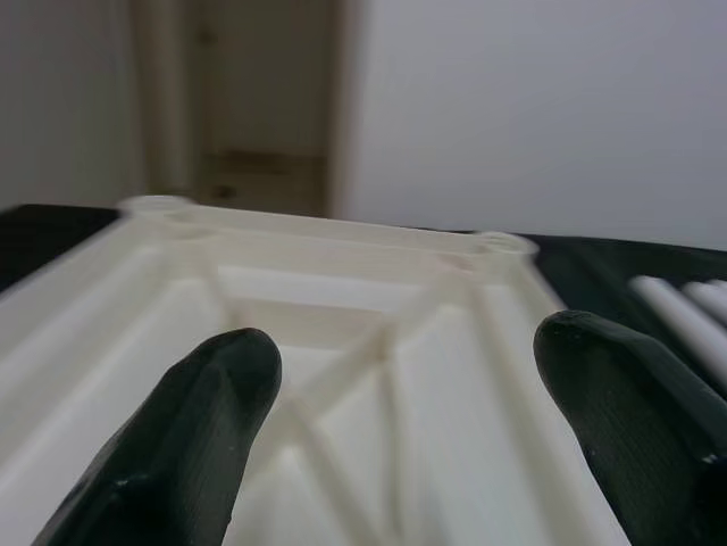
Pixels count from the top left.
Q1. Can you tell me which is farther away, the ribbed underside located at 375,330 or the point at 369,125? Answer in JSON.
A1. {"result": "point at 369,125"}

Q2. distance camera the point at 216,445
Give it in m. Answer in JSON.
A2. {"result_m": 0.070}

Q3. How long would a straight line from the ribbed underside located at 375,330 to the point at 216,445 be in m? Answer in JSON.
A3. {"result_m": 0.210}

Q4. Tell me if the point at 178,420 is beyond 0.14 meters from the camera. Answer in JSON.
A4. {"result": false}

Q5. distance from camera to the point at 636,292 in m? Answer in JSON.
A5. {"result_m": 0.412}

